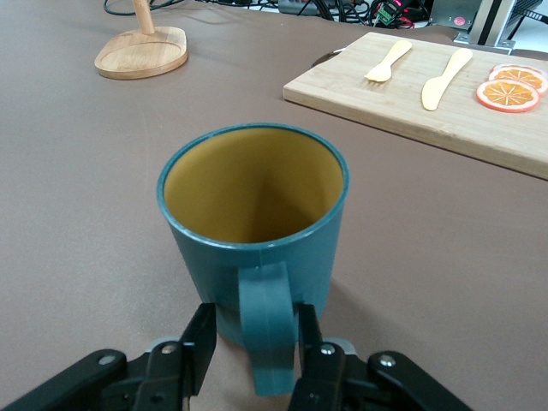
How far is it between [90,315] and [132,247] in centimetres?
5.4

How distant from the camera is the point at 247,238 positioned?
0.708 ft

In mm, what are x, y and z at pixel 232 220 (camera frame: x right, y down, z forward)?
(-27, 7, 201)

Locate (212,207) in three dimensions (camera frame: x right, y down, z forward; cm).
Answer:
(-3.5, -0.1, 18.4)

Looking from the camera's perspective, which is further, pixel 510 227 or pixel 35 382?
pixel 510 227

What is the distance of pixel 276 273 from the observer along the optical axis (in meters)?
0.12

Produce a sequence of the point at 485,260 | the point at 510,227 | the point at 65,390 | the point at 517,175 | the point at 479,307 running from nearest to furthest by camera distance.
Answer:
the point at 65,390 → the point at 479,307 → the point at 485,260 → the point at 510,227 → the point at 517,175

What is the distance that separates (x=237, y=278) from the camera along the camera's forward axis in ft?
0.40

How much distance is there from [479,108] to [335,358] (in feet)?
1.09

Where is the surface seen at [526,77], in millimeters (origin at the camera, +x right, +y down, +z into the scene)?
(279, -147, 369)

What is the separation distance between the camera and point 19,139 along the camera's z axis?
36.1 cm

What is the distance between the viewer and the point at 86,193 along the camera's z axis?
0.29m

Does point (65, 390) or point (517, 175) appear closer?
point (65, 390)

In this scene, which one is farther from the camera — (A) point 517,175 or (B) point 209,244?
(A) point 517,175

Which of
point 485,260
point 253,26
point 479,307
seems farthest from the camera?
point 253,26

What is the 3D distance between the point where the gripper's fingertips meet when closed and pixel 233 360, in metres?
0.03

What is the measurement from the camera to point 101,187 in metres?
0.29

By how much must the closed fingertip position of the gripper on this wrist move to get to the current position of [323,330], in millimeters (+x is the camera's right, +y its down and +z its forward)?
(37, 8, 27)

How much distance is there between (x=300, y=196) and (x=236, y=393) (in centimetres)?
10.8

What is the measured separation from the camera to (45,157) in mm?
333

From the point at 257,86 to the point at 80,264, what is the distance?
0.993 feet

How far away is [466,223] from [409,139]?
0.12 meters

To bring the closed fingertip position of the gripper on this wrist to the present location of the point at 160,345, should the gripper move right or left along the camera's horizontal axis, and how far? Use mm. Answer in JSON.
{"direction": "left", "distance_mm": 31}

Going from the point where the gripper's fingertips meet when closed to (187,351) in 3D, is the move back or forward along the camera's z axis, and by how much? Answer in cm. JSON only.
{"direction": "back", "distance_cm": 4.3}

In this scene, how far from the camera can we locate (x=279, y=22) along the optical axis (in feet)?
2.09

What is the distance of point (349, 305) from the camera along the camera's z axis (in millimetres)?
202

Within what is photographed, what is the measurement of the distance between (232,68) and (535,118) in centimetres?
37.1
